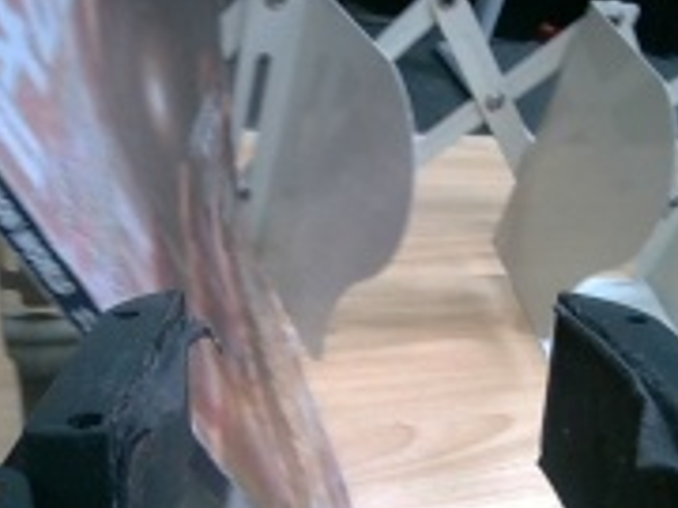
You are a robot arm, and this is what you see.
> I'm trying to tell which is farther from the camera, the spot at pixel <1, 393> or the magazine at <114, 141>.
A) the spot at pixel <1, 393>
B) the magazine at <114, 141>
A) the spot at pixel <1, 393>
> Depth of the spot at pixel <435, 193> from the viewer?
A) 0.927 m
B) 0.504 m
B) 0.504 m
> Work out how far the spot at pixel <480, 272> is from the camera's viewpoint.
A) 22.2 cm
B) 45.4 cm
B) 45.4 cm
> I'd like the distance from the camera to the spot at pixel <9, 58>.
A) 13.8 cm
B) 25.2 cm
A) 13.8 cm
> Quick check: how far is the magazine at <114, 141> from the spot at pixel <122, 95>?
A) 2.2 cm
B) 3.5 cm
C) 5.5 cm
A) 2.2 cm
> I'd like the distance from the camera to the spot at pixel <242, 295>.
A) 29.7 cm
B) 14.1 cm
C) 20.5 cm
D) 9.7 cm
A) 29.7 cm
